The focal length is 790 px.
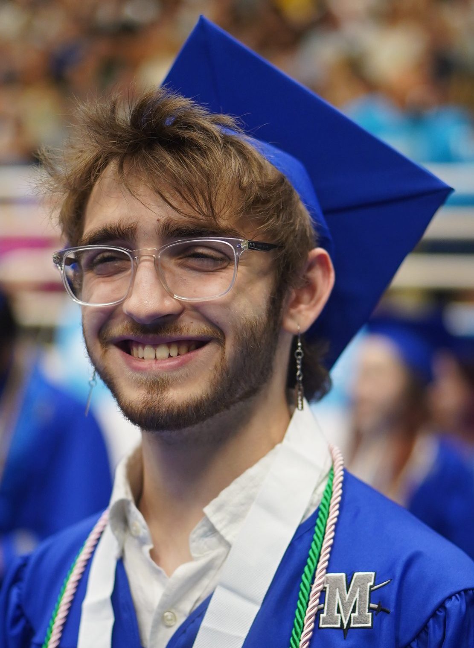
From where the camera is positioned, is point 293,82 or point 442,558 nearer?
point 442,558

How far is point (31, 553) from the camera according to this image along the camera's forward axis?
1866 millimetres

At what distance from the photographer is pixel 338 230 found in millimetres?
1832

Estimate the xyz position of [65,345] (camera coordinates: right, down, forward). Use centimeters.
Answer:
(-122, 15, 561)

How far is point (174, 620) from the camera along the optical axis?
148cm

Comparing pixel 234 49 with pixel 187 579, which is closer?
pixel 187 579

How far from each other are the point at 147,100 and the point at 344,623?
3.43 ft

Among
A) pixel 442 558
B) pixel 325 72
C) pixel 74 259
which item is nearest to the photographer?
pixel 442 558

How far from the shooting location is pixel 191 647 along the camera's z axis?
142 cm

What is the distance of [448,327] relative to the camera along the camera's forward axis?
5402mm

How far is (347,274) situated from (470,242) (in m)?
4.06

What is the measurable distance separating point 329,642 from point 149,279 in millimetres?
711

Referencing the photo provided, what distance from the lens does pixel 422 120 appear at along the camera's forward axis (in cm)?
603

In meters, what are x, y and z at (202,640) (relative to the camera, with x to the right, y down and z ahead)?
(-0.06, 0.56, 1.40)

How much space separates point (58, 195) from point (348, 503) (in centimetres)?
94

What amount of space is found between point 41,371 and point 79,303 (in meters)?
2.08

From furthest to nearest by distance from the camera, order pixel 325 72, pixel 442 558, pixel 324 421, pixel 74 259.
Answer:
pixel 325 72, pixel 324 421, pixel 74 259, pixel 442 558

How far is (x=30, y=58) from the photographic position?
8375mm

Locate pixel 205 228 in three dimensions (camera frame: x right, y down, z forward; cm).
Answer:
(-6, -18, 149)

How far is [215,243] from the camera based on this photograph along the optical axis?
1.49 m

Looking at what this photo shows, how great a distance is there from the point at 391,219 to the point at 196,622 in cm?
96

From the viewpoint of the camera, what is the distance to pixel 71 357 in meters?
5.46

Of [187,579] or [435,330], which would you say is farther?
[435,330]
